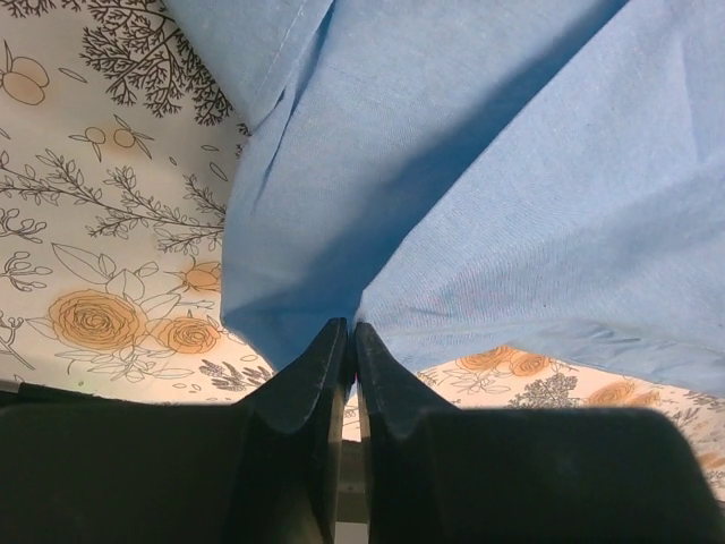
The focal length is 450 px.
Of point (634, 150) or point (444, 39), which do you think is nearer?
point (444, 39)

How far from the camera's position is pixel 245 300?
0.18 m

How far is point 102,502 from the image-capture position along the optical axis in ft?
0.10

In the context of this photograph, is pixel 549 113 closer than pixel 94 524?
No

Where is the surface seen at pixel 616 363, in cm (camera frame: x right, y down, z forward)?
(18.5, 6.1, 30.9)

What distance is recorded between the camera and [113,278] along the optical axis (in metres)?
0.19

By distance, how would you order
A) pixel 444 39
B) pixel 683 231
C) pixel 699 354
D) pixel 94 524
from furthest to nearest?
pixel 699 354, pixel 683 231, pixel 444 39, pixel 94 524

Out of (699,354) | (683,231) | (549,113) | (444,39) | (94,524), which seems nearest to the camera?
(94,524)

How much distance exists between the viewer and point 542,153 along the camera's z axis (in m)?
0.17

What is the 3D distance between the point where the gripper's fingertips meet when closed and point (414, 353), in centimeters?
7.7

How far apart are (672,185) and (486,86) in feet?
0.35

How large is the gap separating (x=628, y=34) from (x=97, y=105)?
0.593 ft

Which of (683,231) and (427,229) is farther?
(683,231)

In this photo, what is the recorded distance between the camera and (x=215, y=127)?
15.6cm

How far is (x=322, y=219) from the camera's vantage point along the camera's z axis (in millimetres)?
168

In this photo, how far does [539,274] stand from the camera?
20.5 cm

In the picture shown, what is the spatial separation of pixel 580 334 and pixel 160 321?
0.24 metres

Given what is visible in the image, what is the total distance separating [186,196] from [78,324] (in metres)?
0.09

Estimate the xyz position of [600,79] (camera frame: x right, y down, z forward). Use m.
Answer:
(0.090, -0.071, 0.159)

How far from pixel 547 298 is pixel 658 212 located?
0.06 m

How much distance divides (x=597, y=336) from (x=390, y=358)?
224mm

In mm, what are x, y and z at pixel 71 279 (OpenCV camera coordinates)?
(-119, 1, 185)

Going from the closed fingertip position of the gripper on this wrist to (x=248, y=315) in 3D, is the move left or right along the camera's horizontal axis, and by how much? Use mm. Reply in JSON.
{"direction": "left", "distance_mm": 42}

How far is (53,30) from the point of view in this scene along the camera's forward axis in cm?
12.9

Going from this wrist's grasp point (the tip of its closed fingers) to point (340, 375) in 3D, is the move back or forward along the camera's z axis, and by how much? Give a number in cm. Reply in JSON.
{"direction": "back", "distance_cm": 3.6}

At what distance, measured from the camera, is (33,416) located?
1.31 inches

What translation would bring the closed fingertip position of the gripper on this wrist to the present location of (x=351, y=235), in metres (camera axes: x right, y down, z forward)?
(0.001, -0.034, 0.024)
